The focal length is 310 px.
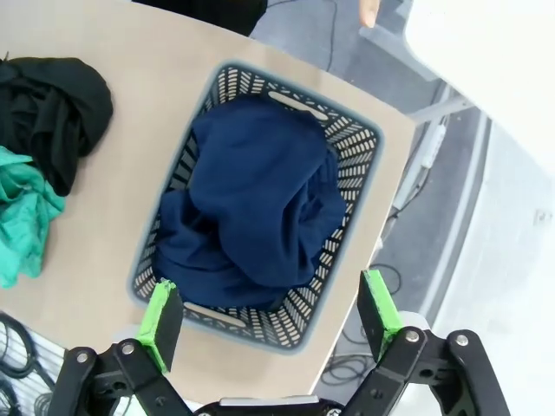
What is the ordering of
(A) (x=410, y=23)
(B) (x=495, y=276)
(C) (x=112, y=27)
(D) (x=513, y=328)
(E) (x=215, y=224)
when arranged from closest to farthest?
(E) (x=215, y=224)
(C) (x=112, y=27)
(A) (x=410, y=23)
(D) (x=513, y=328)
(B) (x=495, y=276)

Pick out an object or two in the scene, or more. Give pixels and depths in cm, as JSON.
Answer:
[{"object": "bright green garment", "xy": [21, 228], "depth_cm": 32.4}, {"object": "black garment", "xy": [56, 100], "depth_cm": 34.5}, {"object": "dark navy garment", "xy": [251, 208], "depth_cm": 28.7}]

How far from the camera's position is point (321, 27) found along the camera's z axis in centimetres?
137.5

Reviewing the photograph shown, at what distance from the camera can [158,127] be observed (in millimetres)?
437

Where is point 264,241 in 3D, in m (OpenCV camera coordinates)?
(-0.012, 0.025, 0.297)

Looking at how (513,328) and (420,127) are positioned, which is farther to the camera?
(420,127)

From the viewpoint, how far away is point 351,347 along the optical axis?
1.452 m

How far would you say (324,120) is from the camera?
403 millimetres

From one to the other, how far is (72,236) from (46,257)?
6.6cm

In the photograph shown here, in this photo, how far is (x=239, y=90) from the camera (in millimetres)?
401

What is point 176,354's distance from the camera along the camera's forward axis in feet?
1.492

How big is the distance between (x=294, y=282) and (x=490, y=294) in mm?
1293

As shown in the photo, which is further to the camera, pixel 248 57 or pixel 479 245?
pixel 479 245

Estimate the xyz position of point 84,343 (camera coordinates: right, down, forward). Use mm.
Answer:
(-321, 215, 426)

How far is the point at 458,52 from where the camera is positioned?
532 mm

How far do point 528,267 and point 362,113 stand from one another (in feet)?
3.674

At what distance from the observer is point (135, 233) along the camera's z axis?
0.438m

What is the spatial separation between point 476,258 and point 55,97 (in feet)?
5.498
